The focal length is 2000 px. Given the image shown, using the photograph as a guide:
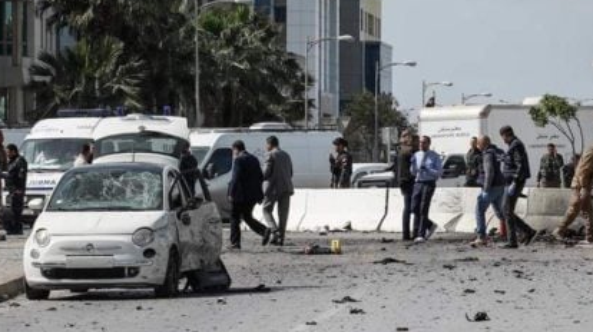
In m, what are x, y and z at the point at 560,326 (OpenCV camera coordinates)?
(2.22, 1.35, 16.76)

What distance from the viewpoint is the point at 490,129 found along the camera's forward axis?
66.8m

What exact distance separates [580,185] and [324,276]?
1095 cm

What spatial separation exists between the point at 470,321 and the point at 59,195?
6518mm

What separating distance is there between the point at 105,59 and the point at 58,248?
5321 cm

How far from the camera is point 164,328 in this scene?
17109 millimetres

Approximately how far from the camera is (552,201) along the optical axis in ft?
125

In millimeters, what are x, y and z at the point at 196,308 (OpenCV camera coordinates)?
(-977, 1399, 19638)

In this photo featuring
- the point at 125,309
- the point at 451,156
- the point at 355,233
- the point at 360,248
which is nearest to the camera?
the point at 125,309

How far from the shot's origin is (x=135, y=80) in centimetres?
7556

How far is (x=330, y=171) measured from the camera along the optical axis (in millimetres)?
54525

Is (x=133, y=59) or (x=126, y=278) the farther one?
(x=133, y=59)

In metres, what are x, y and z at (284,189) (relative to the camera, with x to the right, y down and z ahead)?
(-0.22, 0.42, 35.57)

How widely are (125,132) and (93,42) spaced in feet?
92.5

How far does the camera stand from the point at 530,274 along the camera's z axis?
83.3 feet

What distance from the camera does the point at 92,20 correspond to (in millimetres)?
74628

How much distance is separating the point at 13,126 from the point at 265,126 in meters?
6.78

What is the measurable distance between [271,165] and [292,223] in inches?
397

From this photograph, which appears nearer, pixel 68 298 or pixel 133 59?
pixel 68 298

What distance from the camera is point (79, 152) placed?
150 feet

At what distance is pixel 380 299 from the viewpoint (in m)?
20.5

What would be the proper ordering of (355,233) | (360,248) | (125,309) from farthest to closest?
(355,233), (360,248), (125,309)

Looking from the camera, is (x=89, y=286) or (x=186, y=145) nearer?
(x=89, y=286)
